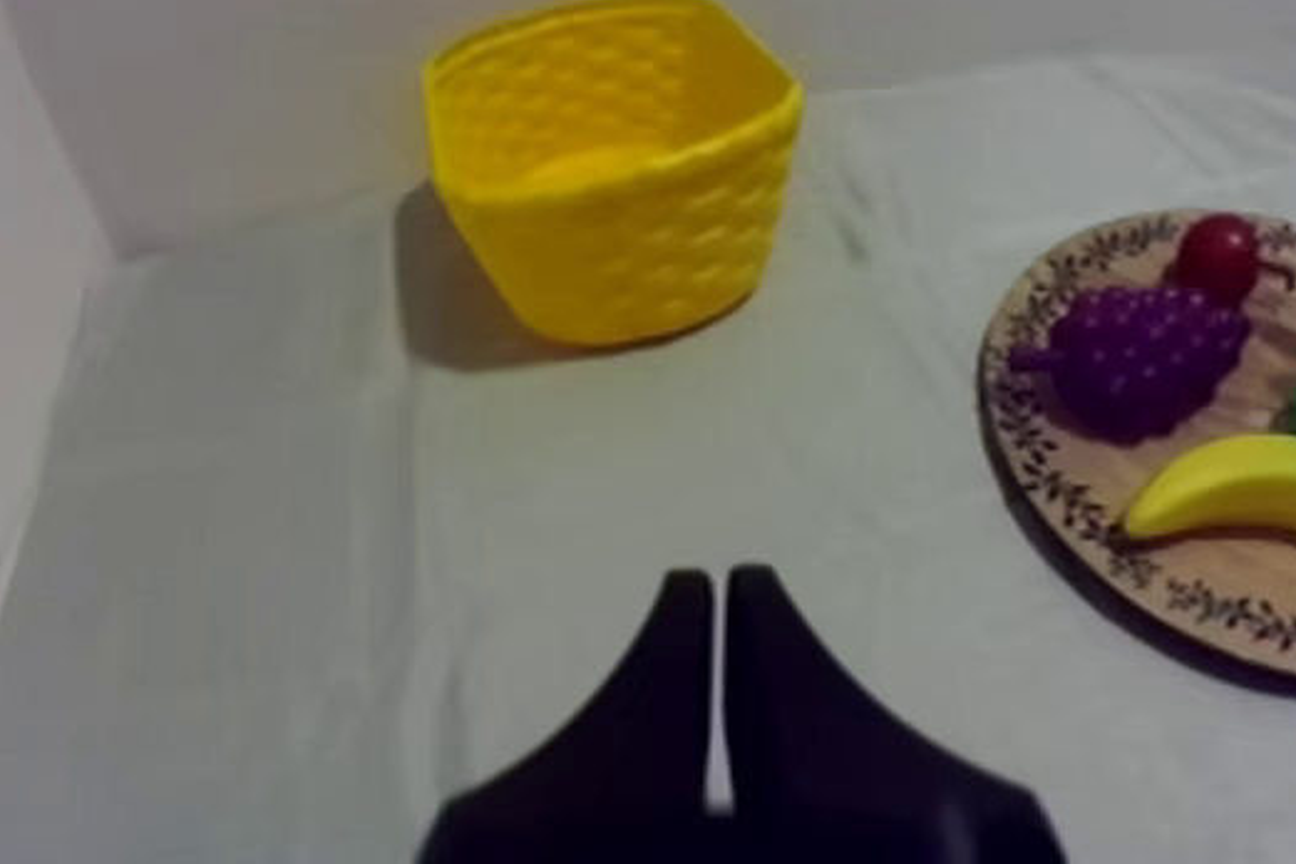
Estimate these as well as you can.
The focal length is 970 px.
Q: which one closer to camera, the round wooden board or the basket?
A: The round wooden board.
Q: Before I pick it up, is the basket wider than 40 centimeters? True or false?
A: False.
